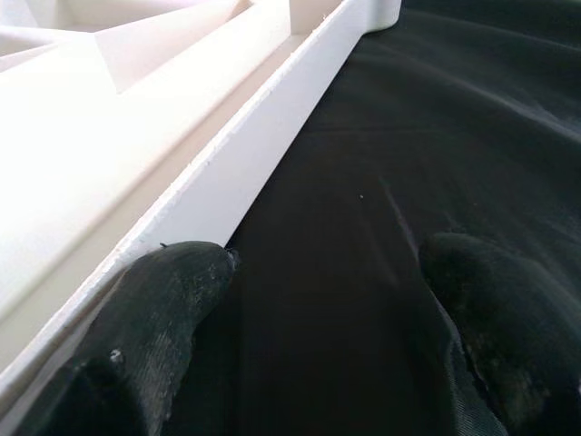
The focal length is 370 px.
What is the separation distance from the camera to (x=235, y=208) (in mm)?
122

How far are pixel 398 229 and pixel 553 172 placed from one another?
0.248 ft

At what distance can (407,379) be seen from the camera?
0.306 feet

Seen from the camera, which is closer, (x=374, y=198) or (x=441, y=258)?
(x=441, y=258)

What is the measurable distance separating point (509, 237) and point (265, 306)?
0.090m

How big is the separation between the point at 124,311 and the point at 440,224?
0.369 ft

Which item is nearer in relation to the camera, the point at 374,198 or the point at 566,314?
the point at 566,314

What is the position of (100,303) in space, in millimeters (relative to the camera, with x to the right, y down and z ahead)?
(-37, 18, 70)

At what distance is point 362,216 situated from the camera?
0.141 meters

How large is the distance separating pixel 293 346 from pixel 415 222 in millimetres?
67

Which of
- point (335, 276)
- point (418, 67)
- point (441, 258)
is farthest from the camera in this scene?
point (418, 67)

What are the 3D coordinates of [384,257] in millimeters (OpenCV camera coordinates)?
(32, 15, 125)

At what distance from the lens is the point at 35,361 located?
0.064 metres

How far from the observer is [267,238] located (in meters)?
0.132

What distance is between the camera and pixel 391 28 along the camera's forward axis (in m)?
0.283

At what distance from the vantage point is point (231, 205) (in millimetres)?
117

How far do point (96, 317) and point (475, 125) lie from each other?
182mm

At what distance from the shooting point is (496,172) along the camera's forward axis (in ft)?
0.516

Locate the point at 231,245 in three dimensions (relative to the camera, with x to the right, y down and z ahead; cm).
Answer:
(-2.1, 1.2, 12.9)

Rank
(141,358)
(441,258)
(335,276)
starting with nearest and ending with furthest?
1. (141,358)
2. (441,258)
3. (335,276)

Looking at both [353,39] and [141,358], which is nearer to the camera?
[141,358]

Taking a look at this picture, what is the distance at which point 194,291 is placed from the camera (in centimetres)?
7.6

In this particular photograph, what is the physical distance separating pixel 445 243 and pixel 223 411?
0.223 feet
